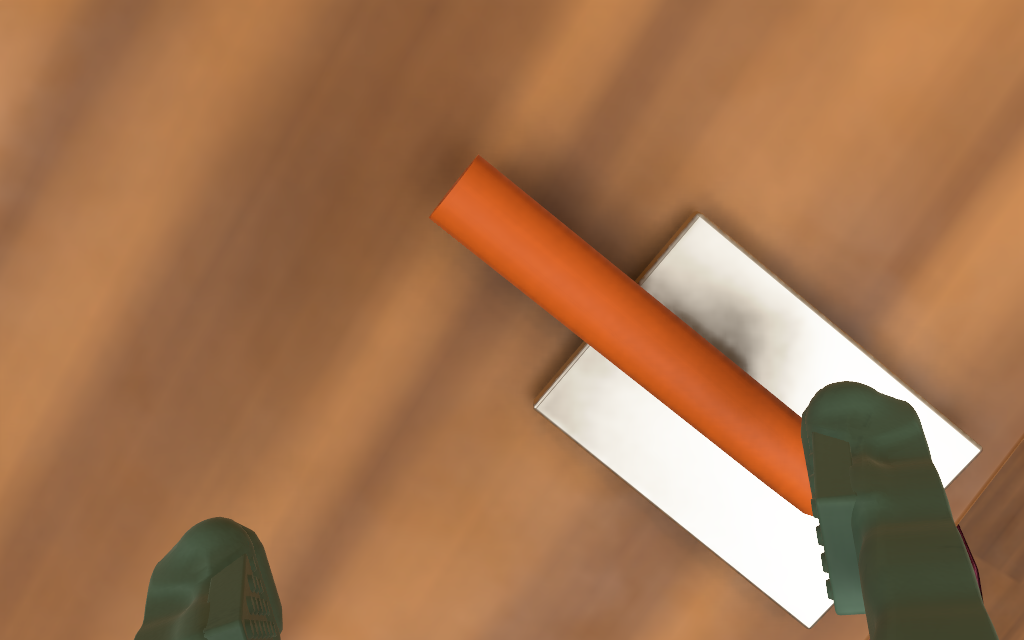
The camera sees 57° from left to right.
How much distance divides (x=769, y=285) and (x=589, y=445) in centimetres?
5.1

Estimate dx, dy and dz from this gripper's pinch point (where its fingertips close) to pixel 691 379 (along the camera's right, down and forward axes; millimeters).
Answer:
(32, -23, 19)

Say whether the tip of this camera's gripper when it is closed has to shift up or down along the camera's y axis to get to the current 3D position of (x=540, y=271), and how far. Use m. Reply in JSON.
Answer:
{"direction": "up", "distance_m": 0.044}

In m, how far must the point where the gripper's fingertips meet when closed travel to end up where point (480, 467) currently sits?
0.043

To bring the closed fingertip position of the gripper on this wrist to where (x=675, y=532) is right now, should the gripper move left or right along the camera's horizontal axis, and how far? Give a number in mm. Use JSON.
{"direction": "right", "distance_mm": 33}

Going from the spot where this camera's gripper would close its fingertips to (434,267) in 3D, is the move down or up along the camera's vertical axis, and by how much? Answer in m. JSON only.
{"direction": "up", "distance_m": 0.046}

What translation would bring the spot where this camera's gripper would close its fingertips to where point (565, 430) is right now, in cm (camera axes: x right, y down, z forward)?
(0.7, -1.1, 3.3)

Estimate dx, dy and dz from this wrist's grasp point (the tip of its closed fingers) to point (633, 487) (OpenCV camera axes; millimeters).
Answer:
(22, 2, 34)

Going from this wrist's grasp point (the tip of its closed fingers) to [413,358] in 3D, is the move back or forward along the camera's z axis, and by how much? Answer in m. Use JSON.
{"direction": "forward", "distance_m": 0.037}

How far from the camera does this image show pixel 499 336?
0.205m

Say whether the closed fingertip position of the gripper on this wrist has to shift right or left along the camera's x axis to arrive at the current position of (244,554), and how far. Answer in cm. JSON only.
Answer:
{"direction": "left", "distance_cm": 4.9}

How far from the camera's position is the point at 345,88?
195 millimetres

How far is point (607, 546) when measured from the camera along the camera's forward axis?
215mm

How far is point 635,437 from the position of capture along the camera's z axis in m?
0.202

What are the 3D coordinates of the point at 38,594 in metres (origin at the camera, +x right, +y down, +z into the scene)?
(-0.111, 0.064, 0.219)

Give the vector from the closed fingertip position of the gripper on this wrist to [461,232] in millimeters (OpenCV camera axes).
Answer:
(-14, -52, 13)

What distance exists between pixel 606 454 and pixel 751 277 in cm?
4.9

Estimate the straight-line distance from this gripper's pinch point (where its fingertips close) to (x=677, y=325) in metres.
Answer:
0.049

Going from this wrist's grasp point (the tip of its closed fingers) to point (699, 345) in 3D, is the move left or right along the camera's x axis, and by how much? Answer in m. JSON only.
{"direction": "right", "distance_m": 0.034}

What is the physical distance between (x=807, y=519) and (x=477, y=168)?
0.341 ft
